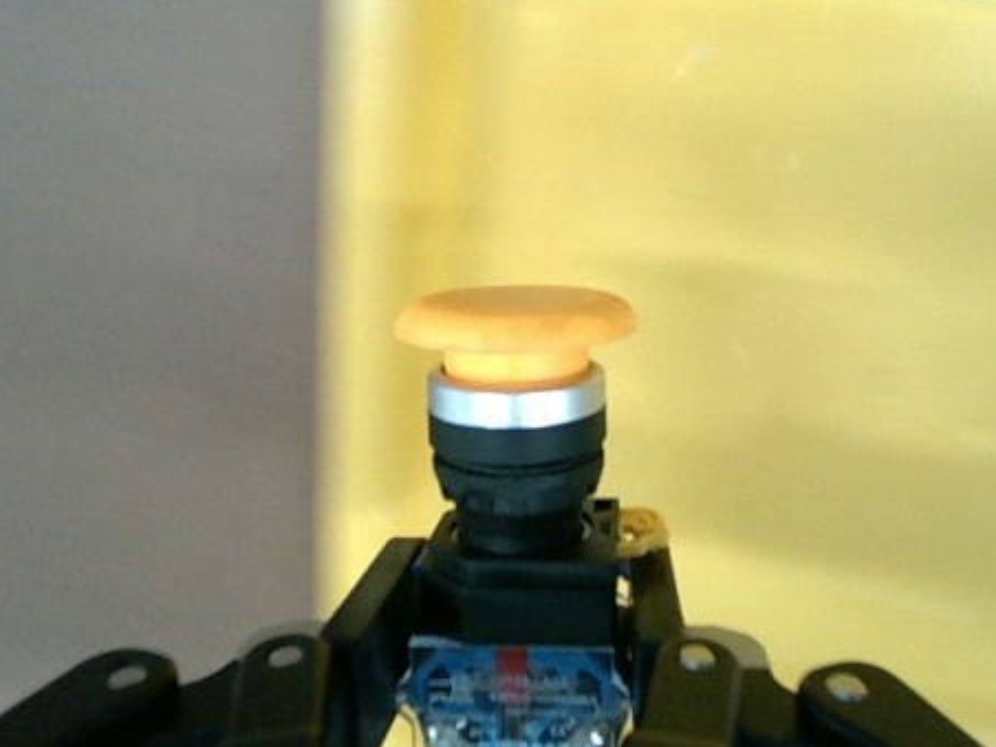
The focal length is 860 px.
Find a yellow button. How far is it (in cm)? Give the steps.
Location: (518, 338)
Opposite edges: (397, 337), (624, 337)
Span in the image = 624 - 397 = 227 px
True span ≈ 3.7 cm
Depth = focal length * true span / span in the image = 860 * 3.7 / 227 = 14.0 cm
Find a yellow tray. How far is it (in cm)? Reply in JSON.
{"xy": [911, 128], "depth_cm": 19.9}
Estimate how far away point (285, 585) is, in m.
0.268
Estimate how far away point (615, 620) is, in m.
0.134
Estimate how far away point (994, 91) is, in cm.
19.4
